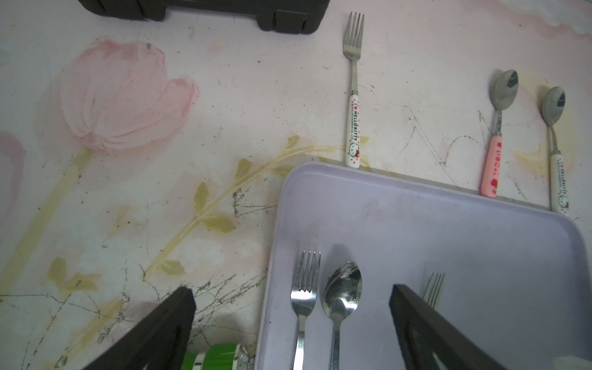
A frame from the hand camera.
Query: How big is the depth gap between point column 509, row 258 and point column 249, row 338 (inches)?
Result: 2.5 in
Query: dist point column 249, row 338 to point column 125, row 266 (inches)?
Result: 4.6 in
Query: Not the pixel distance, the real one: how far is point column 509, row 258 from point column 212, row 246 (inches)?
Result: 13.0 in
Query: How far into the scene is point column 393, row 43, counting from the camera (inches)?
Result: 10.7 in
